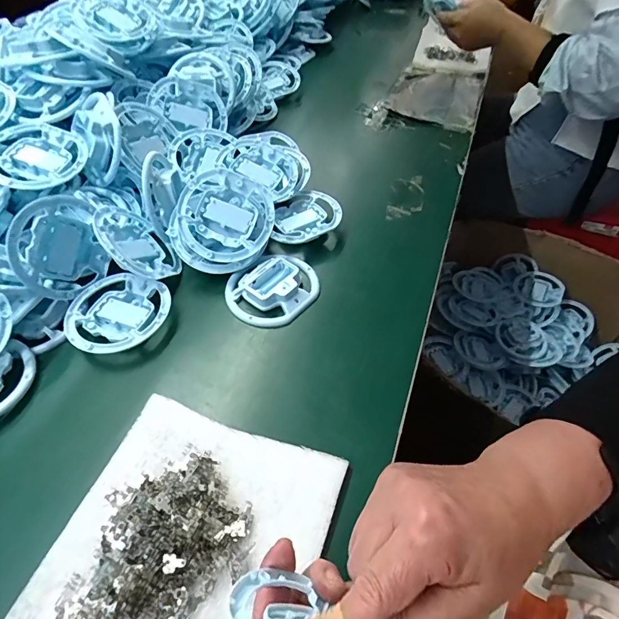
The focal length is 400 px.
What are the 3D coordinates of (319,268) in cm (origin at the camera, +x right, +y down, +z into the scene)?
(1.2, -5.0, 48.8)

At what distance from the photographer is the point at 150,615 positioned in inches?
10.38

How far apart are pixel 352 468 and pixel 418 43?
95.5 centimetres

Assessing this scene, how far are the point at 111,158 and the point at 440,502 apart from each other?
501 millimetres

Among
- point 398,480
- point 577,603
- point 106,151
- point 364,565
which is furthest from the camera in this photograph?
point 106,151

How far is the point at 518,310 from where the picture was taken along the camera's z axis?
34.70 inches

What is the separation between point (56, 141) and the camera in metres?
0.487

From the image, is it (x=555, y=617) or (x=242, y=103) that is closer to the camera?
(x=555, y=617)

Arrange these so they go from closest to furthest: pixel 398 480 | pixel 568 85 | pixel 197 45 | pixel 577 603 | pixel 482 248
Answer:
1. pixel 398 480
2. pixel 577 603
3. pixel 568 85
4. pixel 197 45
5. pixel 482 248

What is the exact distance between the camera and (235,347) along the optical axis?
416 mm

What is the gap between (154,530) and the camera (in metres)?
0.286

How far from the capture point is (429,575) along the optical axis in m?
0.194

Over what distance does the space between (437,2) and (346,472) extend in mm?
808

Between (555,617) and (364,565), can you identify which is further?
(555,617)

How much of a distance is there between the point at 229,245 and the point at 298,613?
0.351 m

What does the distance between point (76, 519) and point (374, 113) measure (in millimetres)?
718

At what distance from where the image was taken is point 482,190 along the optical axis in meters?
0.862

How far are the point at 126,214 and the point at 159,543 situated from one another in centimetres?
36.0

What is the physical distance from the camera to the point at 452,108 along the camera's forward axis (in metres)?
0.715

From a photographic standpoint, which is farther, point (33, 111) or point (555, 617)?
point (33, 111)

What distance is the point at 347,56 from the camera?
93.1cm

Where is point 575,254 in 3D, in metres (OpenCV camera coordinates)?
(0.551, -0.115, 0.831)

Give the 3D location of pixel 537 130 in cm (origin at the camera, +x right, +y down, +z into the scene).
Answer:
(45.0, -35.3, 79.2)
